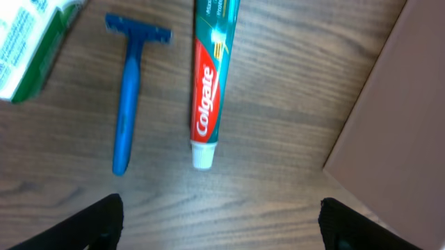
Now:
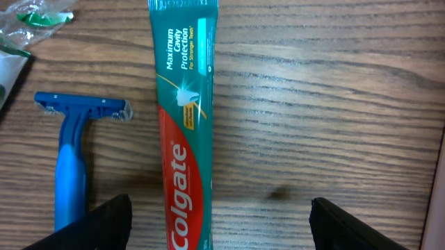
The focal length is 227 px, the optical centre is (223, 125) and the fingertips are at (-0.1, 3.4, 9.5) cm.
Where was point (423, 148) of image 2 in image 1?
[350, 93]
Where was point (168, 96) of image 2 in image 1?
[205, 33]
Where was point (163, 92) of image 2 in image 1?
[201, 29]
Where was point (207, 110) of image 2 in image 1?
[229, 47]
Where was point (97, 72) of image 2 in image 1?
[148, 4]
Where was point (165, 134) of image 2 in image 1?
[199, 59]
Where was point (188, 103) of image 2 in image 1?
[218, 40]
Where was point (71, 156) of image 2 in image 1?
[136, 67]
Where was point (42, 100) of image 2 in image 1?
[111, 21]
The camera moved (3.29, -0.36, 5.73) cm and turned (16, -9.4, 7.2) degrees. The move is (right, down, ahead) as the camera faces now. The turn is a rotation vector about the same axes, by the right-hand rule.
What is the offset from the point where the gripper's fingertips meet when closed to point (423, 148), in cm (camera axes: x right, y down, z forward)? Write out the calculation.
Match in image 1: (350, 93)
Lens distortion: small, but there's too little parallax to triangulate reliably
Depth: about 12.0 cm
Right of the camera: about 10.8 cm
Down from the camera: about 1.2 cm
Offset = (right, down, depth) - fingertips = (10.8, 1.2, 12.0) - (-0.1, 3.4, 9.5) = (10.9, -2.2, 2.5) cm
Between the fingers? no
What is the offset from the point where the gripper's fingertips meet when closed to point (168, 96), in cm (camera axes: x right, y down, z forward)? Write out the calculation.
Match in image 1: (205, 33)
Lens distortion: small
With the camera's turn undone = (205, 33) rotated by (-16, 9.4, -7.2) degrees = (236, 101)
Parallax in x = 236 - 168 = 68 px
Pixels from centre = 236 - 223 = 13 px
Depth = (focal length * move right - pixels from centre * move ahead) / parallax = (227 * 3.29 - 13 * 5.73) / 68 = (746.83 - 74.49) / 68 = 672.34 / 68 = 9.9 cm
Right of the camera = (x - centre x) * depth / focal length = (168 - 223) * 9.9 / 227 = -2.4 cm
Down from the camera = (y - centre y) * depth / focal length = (96 - 125) * 9.9 / 227 = -1.3 cm
Offset = (right, down, depth) - fingertips = (-2.4, -1.3, 9.9) - (-0.1, 3.4, 9.5) = (-2.3, -4.7, 0.4) cm
Between the fingers? no
